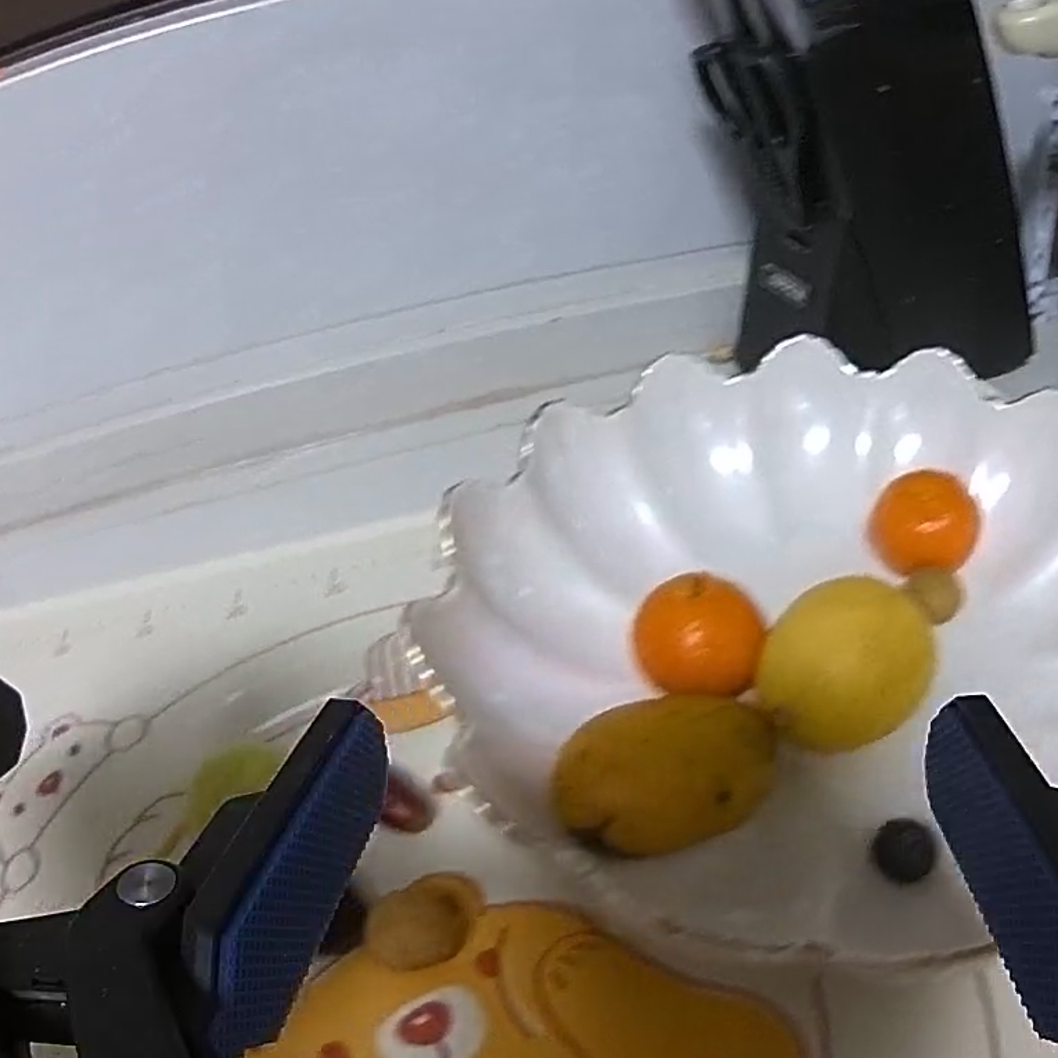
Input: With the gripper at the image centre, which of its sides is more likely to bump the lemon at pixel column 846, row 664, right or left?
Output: right
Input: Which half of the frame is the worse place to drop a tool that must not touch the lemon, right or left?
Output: right
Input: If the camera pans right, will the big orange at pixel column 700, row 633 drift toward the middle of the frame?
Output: yes
